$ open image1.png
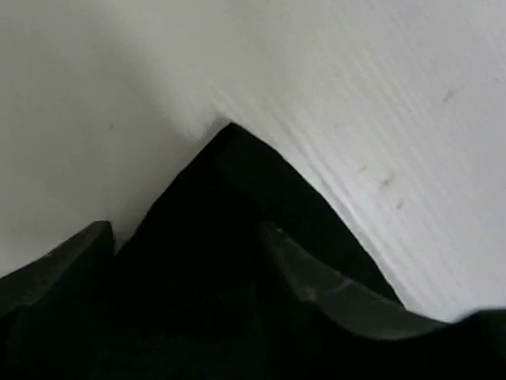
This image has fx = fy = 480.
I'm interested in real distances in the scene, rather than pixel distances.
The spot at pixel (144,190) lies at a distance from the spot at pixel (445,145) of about 10.7 cm.
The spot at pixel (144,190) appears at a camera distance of 15.0 cm.
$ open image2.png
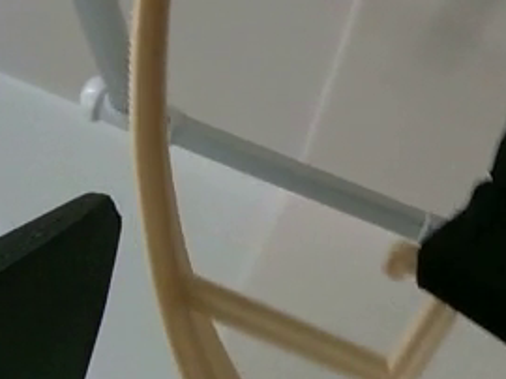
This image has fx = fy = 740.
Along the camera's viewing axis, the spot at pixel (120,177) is 107.3 cm out.
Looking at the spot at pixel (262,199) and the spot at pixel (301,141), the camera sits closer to the spot at pixel (301,141).
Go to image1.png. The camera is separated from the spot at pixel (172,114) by 14.7 cm.
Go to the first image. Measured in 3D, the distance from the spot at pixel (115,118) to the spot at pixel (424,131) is 10.5 cm.
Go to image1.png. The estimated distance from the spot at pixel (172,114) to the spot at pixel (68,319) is 7.4 cm.
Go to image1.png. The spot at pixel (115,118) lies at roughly 14.3 cm from the camera.
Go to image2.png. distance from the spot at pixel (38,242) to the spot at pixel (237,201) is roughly 92.1 cm
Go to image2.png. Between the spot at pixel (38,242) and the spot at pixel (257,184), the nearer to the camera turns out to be the spot at pixel (38,242).
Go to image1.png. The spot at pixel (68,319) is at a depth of 9.3 cm.
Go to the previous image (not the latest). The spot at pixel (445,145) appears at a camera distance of 17.4 cm.
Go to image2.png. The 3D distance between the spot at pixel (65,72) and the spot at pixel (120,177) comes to 16.5 cm.
